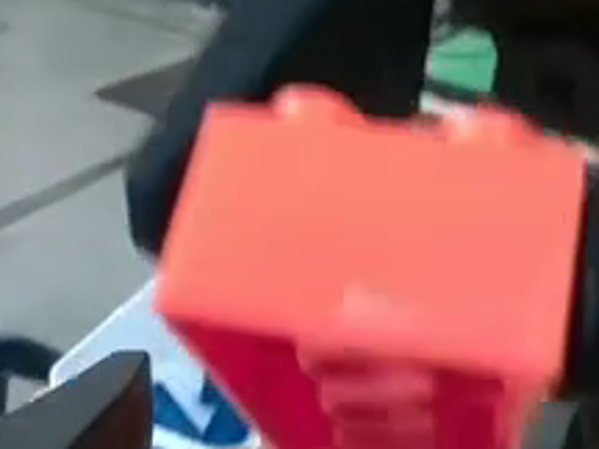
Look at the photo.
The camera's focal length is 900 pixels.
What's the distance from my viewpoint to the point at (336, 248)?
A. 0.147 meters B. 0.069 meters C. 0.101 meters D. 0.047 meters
B
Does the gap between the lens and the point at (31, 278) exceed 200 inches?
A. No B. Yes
A
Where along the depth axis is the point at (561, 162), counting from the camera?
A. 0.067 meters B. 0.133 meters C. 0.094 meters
A
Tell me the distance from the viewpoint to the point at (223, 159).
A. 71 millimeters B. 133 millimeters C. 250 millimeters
A
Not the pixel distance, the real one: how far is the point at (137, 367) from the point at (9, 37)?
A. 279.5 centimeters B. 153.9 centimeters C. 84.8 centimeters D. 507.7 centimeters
D
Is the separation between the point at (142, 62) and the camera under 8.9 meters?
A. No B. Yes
B
